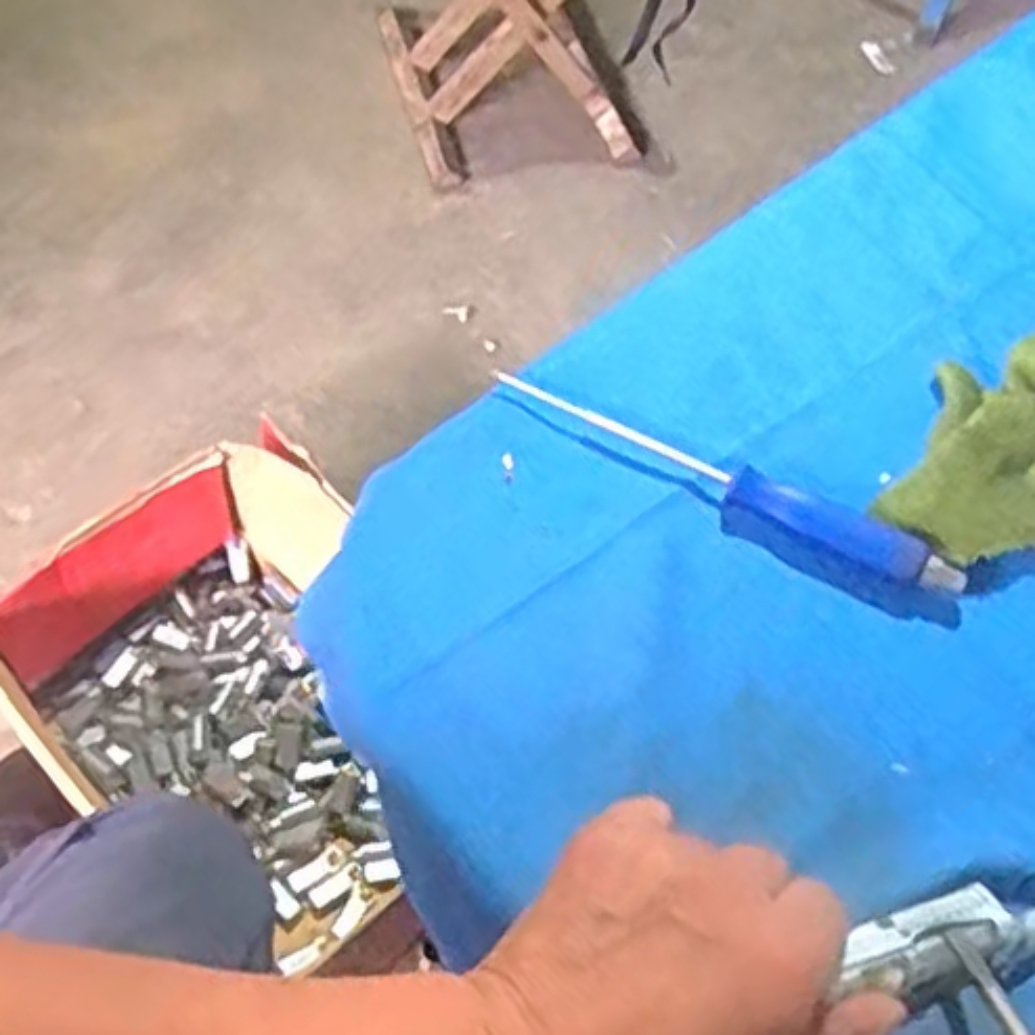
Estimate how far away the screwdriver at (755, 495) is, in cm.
45.8
